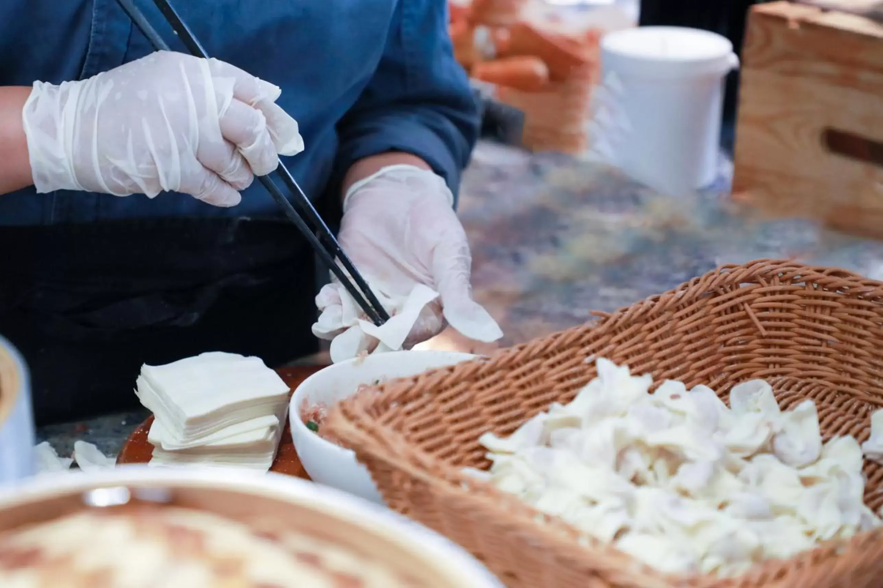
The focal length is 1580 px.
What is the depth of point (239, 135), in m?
0.92
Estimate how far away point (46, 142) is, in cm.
89.5
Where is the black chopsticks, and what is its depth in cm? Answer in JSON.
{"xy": [283, 175], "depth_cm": 96.2}
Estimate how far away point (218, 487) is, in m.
0.63
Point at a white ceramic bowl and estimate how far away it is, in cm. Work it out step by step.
Position in the image: (342, 387)
Edges: (305, 469), (402, 351)
Span in the image = √((402 − 305)² + (469 − 351)²) = 153 px
Actual span ≈ 8.7 cm
Depth = focal length × actual span / span in the image = 1580 × 8.7 / 153 = 89.8 cm
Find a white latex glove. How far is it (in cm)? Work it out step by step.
Position in the image: (158, 129)
Edges: (27, 133), (295, 127)
Span in the image = √((295 − 27)² + (133 − 127)²) = 268 px
Actual span ≈ 15.4 cm
Depth = focal length × actual span / span in the image = 1580 × 15.4 / 268 = 90.8 cm
